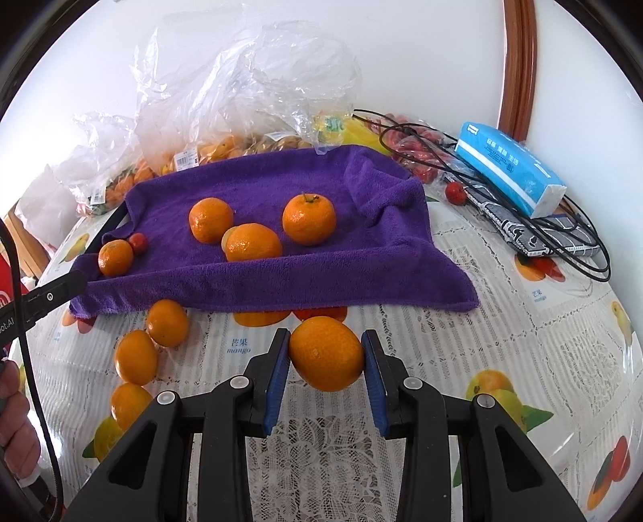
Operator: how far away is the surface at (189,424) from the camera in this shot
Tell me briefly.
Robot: Its depth is about 6.1 centimetres.
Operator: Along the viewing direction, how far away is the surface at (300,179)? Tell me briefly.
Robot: Approximately 29.5 centimetres.
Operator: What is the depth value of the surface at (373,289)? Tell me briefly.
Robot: 16.1 centimetres from the camera.
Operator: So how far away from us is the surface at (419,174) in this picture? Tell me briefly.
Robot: The depth is 28.4 centimetres.
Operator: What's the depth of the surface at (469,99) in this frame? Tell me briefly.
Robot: About 37.3 centimetres from the camera.
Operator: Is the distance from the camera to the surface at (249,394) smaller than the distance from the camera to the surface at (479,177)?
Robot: Yes
